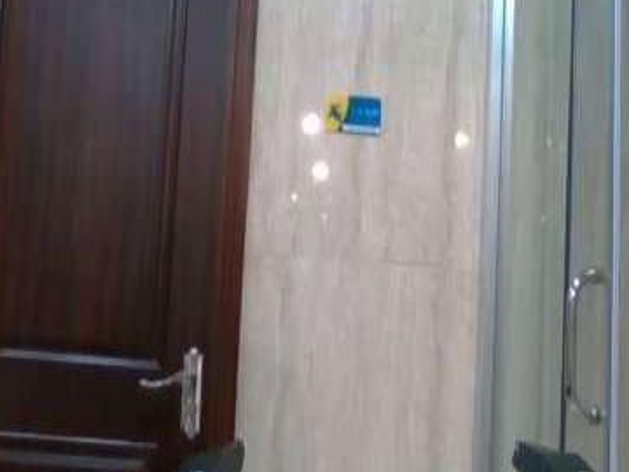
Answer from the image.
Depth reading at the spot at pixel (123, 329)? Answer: 131 cm
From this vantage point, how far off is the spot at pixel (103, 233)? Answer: 133 cm
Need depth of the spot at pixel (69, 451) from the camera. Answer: 128 cm
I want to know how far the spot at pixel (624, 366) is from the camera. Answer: 117 cm
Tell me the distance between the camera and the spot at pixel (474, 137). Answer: 123 cm
